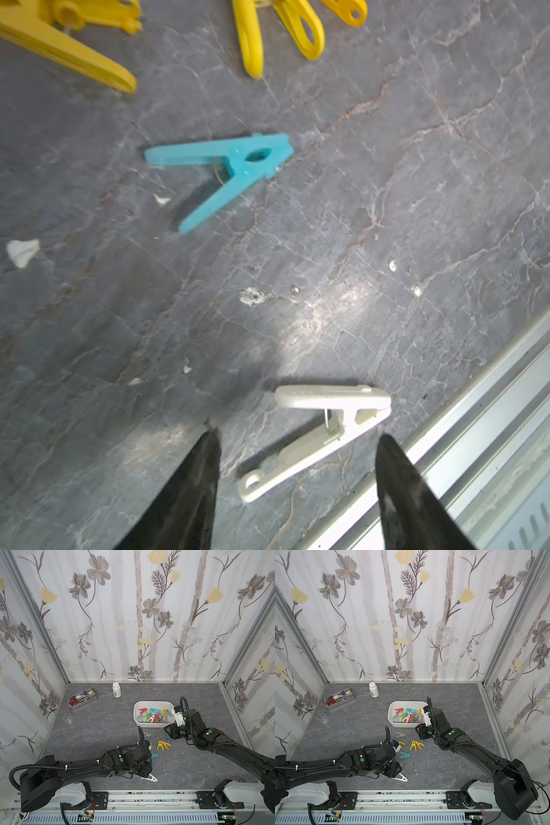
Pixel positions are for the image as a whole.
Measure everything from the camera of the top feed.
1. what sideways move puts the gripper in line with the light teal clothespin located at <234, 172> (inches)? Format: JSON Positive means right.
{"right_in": -0.9}
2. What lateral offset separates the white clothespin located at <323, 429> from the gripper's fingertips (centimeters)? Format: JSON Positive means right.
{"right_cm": 1.4}
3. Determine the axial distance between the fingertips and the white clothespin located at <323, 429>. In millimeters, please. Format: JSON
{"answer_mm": 38}
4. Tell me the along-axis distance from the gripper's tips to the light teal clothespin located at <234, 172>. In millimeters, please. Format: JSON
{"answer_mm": 61}
